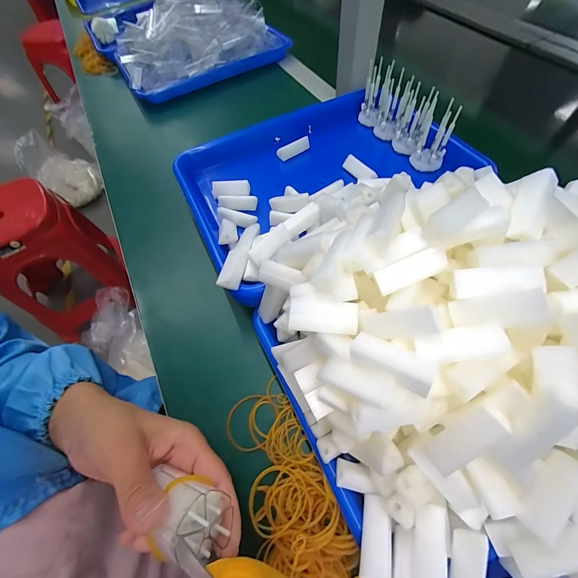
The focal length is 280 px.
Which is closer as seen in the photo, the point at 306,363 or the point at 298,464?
the point at 306,363

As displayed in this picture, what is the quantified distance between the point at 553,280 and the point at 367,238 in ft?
0.366

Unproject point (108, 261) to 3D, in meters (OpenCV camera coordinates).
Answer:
(-0.674, -0.101, 1.059)

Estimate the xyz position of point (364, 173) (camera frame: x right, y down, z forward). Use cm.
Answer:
(9.6, -14.7, 36.0)

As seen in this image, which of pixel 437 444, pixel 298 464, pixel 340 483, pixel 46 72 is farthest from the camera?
pixel 46 72

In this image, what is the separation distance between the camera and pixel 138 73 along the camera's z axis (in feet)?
1.862

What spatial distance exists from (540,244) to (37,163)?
2.012 metres

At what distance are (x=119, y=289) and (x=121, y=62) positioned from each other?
0.743m

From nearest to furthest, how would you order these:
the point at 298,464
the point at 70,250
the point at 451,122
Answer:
1. the point at 298,464
2. the point at 451,122
3. the point at 70,250

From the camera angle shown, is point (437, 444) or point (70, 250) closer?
point (437, 444)

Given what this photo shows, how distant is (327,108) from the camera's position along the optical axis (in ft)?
1.382

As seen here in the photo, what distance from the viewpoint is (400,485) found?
0.578 feet

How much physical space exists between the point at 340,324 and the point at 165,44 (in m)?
0.699

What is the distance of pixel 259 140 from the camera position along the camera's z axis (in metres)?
0.401

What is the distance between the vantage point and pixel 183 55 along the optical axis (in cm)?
55.4

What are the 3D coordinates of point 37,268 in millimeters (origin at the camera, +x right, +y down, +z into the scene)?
(-1159, -95, 1309)

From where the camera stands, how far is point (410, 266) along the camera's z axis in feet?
0.602

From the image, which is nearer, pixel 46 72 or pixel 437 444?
pixel 437 444

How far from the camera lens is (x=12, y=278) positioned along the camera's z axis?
34.09 inches

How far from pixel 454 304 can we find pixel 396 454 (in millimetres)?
100

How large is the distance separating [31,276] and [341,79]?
60.30 inches

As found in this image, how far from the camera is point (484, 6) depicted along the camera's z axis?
1101mm

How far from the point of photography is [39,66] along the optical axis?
5.135 ft
